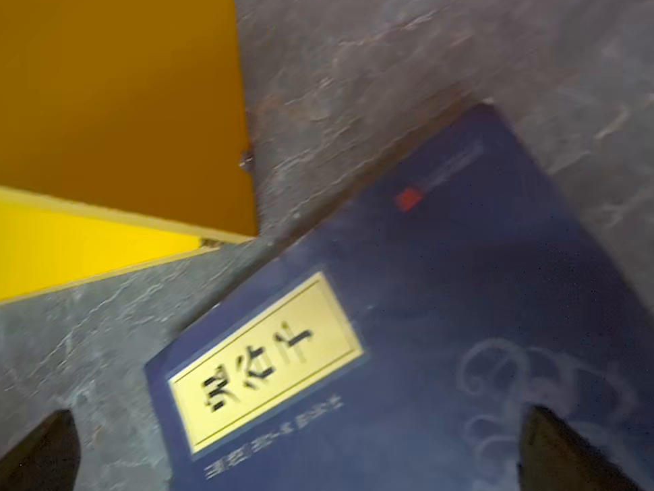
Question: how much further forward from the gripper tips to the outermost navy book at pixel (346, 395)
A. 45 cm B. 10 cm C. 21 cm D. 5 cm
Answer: D

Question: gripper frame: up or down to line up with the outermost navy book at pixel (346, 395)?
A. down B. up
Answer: A

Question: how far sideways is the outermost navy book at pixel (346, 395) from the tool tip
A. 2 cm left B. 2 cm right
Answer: B

